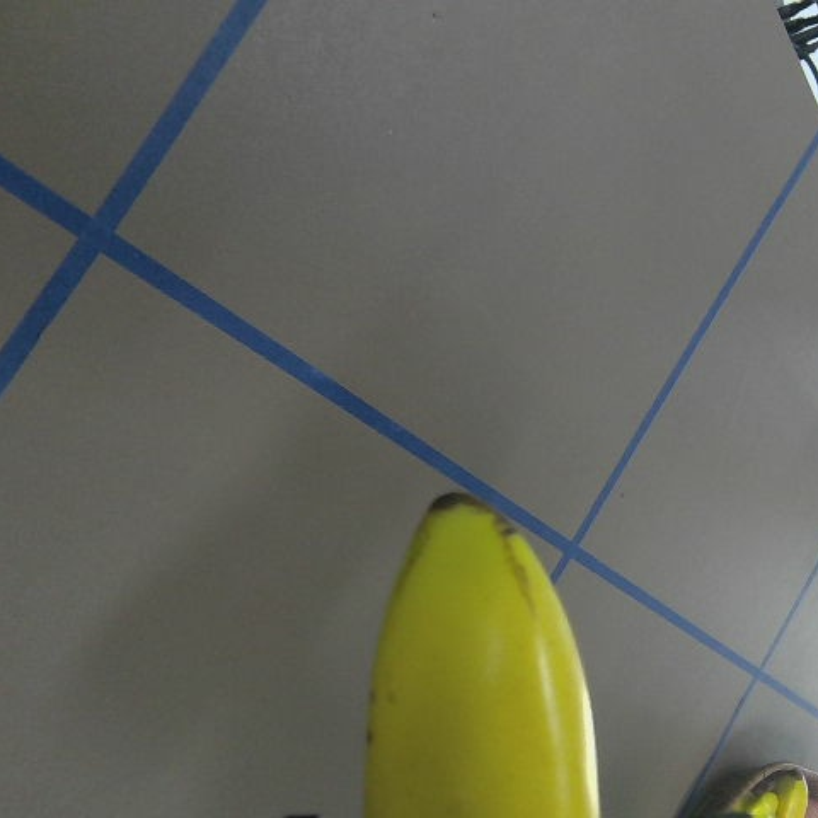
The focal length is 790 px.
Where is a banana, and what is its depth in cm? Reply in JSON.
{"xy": [481, 720], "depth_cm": 11.5}
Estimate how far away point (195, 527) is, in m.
0.399
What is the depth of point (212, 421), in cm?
38.8
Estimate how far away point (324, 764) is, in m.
0.502
